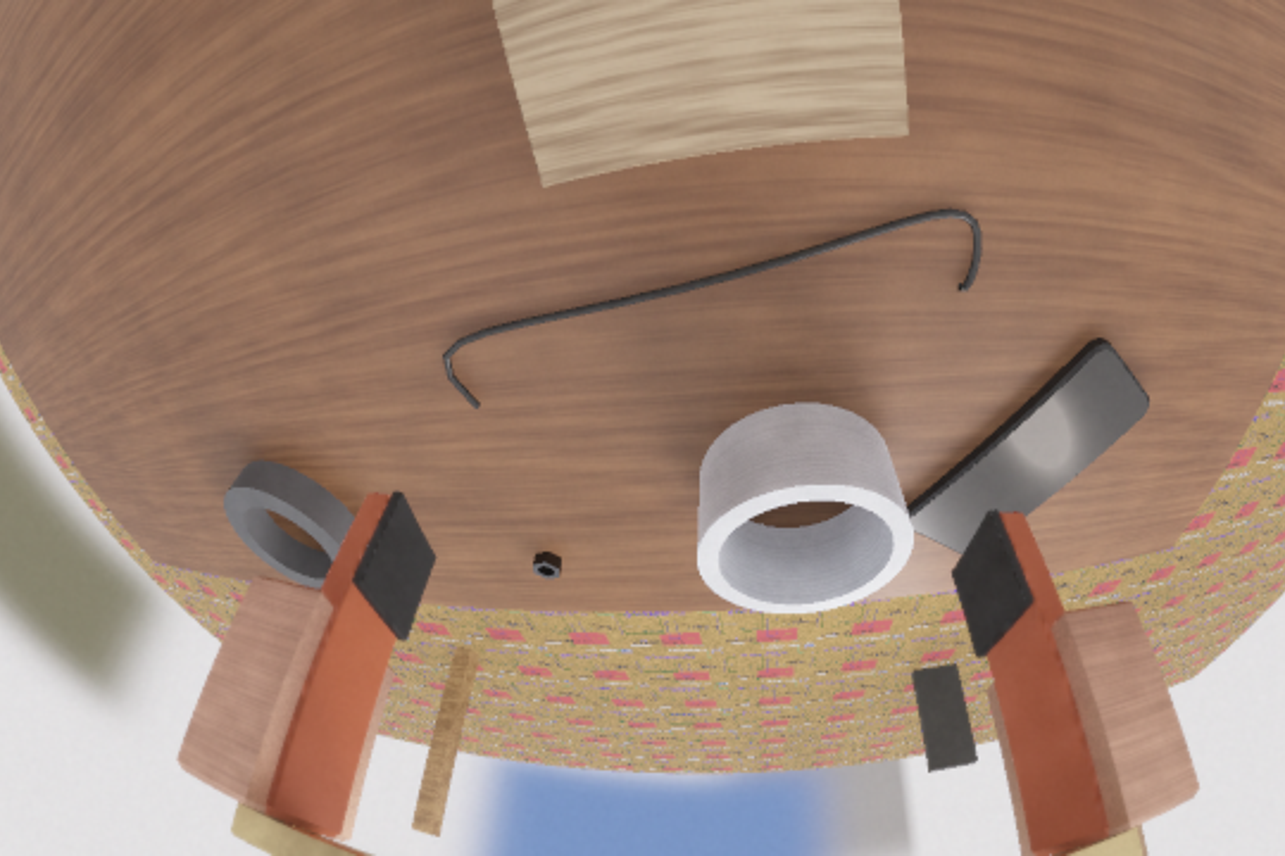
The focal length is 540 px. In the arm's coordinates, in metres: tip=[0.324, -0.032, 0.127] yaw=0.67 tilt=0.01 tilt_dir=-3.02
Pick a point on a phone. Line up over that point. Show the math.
Phone: pixel (1036, 448)
Spot straight below the gripper: (705, 262)
Gap right in the picture ≈ 0.167 m
Gap up in the picture ≈ -0.076 m
Picture right, in the arm's axes = (cos(yaw), sin(yaw)) = (cos(0.67), sin(0.67)) = (0.784, 0.621)
Picture up, in the arm's axes = (-sin(yaw), cos(yaw)) = (-0.621, 0.784)
Move = gap right * picture right + gap up * picture up = 0.167 * (0.784, 0.621) + (-0.076) * (-0.621, 0.784) = (0.178, 0.044) m
Target = tip + move = (0.324, -0.032) + (0.178, 0.044) = (0.502, 0.012) m
Distance to move = sqrt(0.178^2 + 0.044^2) = 0.183 m
Lined up before moving (within 0.02 m)? 0.183 >= 0.02, so no
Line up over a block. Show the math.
Block: pixel (698, 77)
Spot straight below the gripper: (705, 262)
Gap right in the picture ≈ -0.004 m
Gap up in the picture ≈ 0.069 m
Picture right, in the arm's axes = (cos(yaw), sin(yaw)) = (cos(0.67), sin(0.67)) = (0.784, 0.621)
Picture up, in the arm's axes = (-sin(yaw), cos(yaw)) = (-0.621, 0.784)
Move = gap right * picture right + gap up * picture up = -0.004 * (0.784, 0.621) + 0.069 * (-0.621, 0.784) = (-0.046, 0.052) m
Target = tip + move = (0.324, -0.032) + (-0.046, 0.052) = (0.278, 0.020) m
Distance to move = sqrt((-0.046)^2 + 0.052^2) = 0.069 m
Lined up before moving (within 0.02 m)? 0.069 >= 0.02, so no
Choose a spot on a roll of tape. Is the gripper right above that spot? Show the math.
Roll of tape: pixel (788, 471)
Spot straight below the gripper: (705, 262)
Gap right in the picture ≈ 0.034 m
Gap up in the picture ≈ -0.064 m
Picture right, in the arm's axes = (cos(yaw), sin(yaw)) = (cos(0.67), sin(0.67)) = (0.784, 0.621)
Picture up, in the arm's axes = (-sin(yaw), cos(yaw)) = (-0.621, 0.784)
Move = gap right * picture right + gap up * picture up = 0.034 * (0.784, 0.621) + (-0.064) * (-0.621, 0.784) = (0.066, -0.029) m
Target = tip + move = (0.324, -0.032) + (0.066, -0.029) = (0.390, -0.061) m
Distance to move = sqrt(0.066^2 + (-0.029)^2) = 0.072 m
Lined up (within 0.02 m)? 0.072 >= 0.02, so no
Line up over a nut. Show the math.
Nut: pixel (548, 564)
Spot straight below the gripper: (705, 262)
Gap right in the picture ≈ -0.085 m
Gap up in the picture ≈ -0.179 m
Picture right, in the arm's axes = (cos(yaw), sin(yaw)) = (cos(0.67), sin(0.67)) = (0.784, 0.621)
Picture up, in the arm's axes = (-sin(yaw), cos(yaw)) = (-0.621, 0.784)
Move = gap right * picture right + gap up * picture up = -0.085 * (0.784, 0.621) + (-0.179) * (-0.621, 0.784) = (0.045, -0.193) m
Target = tip + move = (0.324, -0.032) + (0.045, -0.193) = (0.369, -0.225) m
Distance to move = sqrt(0.045^2 + (-0.193)^2) = 0.198 m
Lined up before moving (within 0.02 m)? 0.198 >= 0.02, so no
